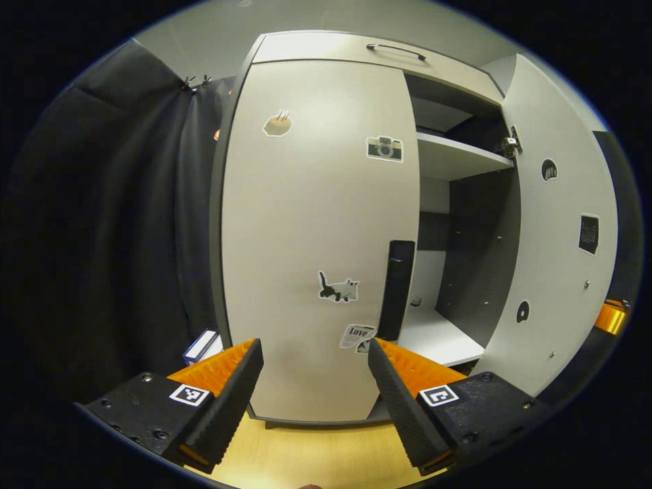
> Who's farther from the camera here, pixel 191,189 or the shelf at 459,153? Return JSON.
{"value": "pixel 191,189"}
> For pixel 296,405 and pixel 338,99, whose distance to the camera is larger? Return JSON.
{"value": "pixel 296,405"}
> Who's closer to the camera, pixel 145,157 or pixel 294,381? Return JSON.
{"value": "pixel 294,381"}
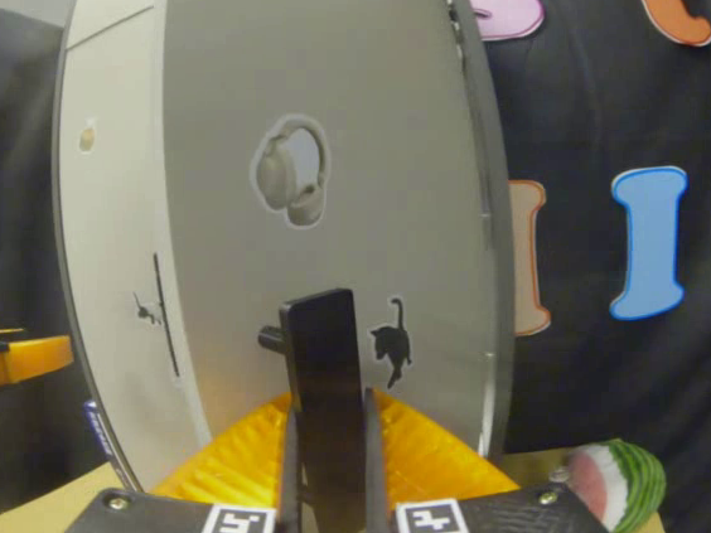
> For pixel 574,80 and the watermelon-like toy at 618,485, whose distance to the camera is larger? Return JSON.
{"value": "pixel 574,80"}
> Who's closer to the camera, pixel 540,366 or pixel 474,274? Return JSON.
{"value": "pixel 474,274"}
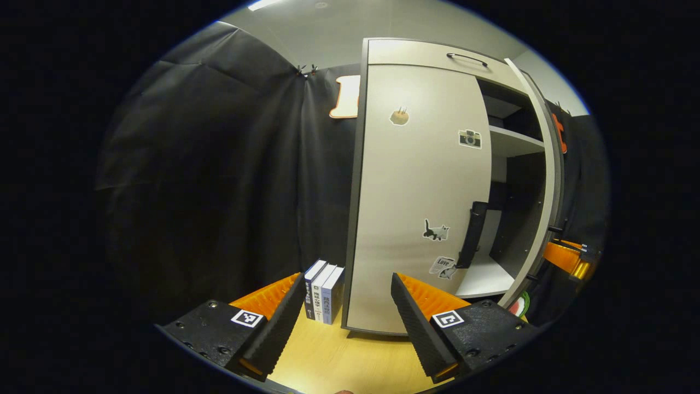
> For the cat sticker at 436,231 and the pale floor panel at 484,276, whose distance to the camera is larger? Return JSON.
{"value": "pale floor panel"}
